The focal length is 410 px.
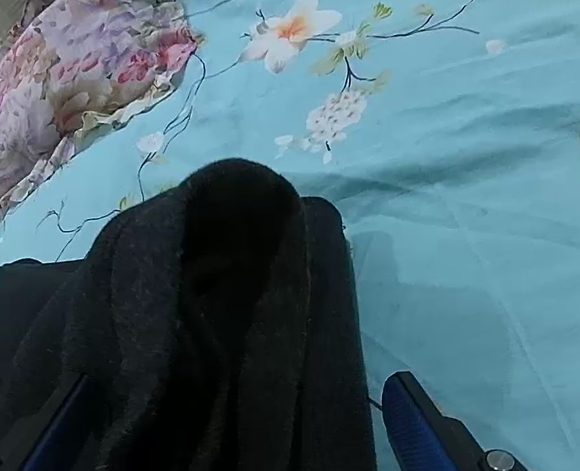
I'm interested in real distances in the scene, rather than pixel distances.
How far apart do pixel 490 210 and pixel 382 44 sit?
16.2cm

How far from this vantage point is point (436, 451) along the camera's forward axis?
0.255ft

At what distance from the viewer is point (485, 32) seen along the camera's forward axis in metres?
0.203

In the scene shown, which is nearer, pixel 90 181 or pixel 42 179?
pixel 90 181

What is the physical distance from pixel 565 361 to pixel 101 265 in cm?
14.5

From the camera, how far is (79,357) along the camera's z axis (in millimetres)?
104

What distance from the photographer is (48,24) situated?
437 mm

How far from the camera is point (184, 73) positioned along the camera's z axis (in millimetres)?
396

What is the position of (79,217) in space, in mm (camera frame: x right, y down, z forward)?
(-199, -20, 352)

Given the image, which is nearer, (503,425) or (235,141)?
(503,425)

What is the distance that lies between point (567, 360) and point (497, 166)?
0.280 feet

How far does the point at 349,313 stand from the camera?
0.136 meters

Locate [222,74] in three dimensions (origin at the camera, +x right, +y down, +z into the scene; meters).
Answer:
(-0.060, -0.152, 0.360)

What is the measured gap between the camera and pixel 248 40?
0.375 m

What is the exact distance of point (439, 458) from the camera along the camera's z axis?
2.99 inches

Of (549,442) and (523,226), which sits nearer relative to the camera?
(549,442)

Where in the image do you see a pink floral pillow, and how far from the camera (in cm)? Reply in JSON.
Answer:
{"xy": [84, 67], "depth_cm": 42.6}

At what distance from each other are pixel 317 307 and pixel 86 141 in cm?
41.8

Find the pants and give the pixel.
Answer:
(229, 357)
